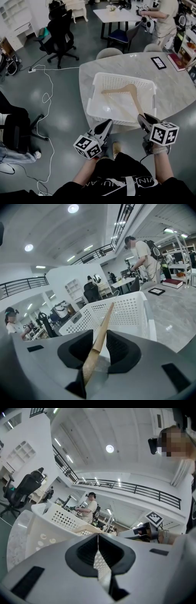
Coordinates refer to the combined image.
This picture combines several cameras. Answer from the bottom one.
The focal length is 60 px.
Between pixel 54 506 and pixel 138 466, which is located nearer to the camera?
pixel 54 506

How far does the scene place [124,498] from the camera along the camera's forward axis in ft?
8.407

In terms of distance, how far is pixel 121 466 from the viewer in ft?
12.750

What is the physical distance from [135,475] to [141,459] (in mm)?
1488

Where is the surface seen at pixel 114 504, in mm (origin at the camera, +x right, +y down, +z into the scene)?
(1137, -66, 3963)

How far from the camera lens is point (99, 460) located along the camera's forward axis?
188.28 inches

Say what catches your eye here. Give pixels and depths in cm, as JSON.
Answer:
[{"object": "basket", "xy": [55, 519], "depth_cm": 26.2}]

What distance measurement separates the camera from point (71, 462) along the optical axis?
6.023m

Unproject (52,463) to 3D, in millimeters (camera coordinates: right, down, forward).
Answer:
(-2262, -2154, 2020)

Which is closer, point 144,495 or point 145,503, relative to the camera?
point 145,503

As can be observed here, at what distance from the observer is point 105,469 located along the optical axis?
177.71 inches

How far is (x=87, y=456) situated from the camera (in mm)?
4639

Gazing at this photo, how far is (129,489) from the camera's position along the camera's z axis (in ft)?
9.227

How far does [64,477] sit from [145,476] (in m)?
5.921

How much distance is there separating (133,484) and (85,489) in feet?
9.837

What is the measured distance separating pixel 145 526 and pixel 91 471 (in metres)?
6.351

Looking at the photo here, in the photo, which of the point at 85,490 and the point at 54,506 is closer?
the point at 54,506
